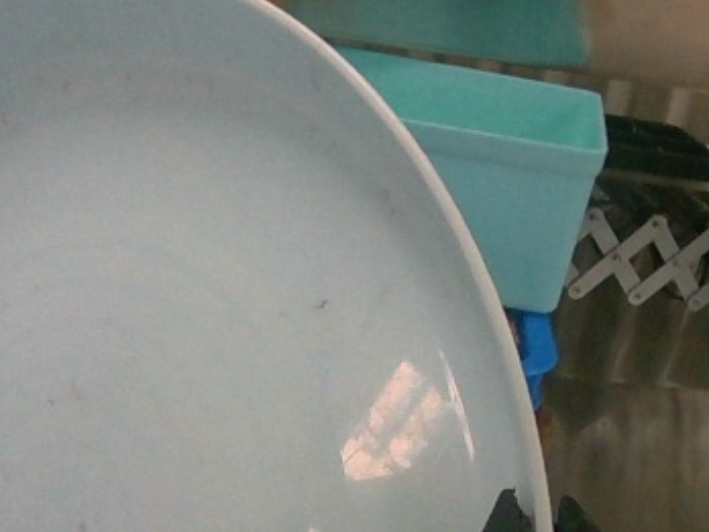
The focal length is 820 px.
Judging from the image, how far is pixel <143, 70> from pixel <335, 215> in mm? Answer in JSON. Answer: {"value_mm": 42}
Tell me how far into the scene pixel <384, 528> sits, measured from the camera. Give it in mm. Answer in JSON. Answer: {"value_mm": 103}
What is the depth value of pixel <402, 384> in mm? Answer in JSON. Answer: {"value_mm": 106}
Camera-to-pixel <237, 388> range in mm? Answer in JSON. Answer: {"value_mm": 126}
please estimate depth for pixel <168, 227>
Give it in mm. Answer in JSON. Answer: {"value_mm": 138}
